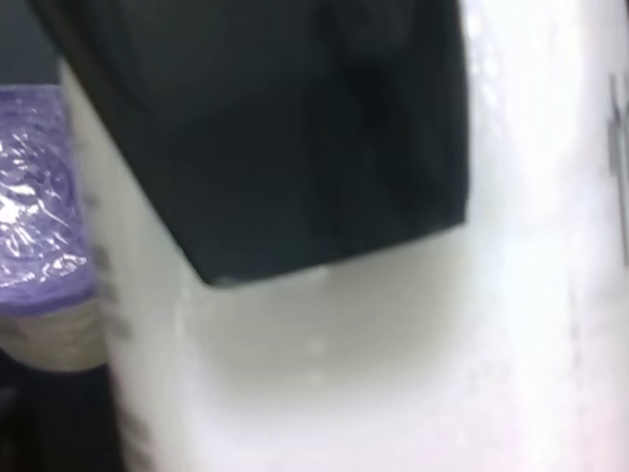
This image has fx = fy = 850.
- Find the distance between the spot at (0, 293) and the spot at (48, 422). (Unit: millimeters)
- ~121 mm.
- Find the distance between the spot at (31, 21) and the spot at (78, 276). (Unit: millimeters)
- ~195 mm.
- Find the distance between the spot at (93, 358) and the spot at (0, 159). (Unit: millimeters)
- ~101 mm.
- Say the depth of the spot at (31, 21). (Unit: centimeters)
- ~36.8 cm.
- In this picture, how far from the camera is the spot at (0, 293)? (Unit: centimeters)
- ~21.0 cm.
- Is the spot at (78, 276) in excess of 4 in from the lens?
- Yes.
